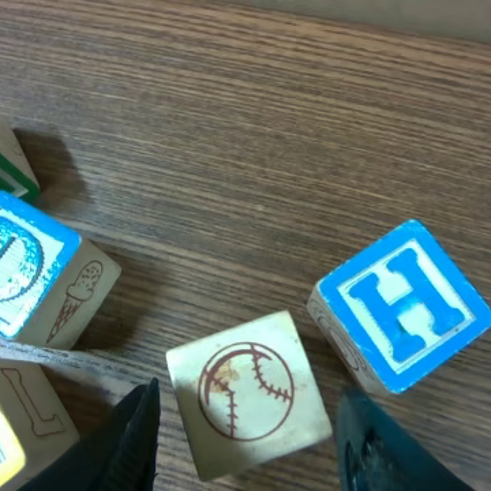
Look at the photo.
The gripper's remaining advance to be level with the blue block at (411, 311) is 13 mm.
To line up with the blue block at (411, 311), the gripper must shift right.
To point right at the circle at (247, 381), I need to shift 0 mm to the right and 4 mm up.
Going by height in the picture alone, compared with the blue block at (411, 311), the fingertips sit lower.
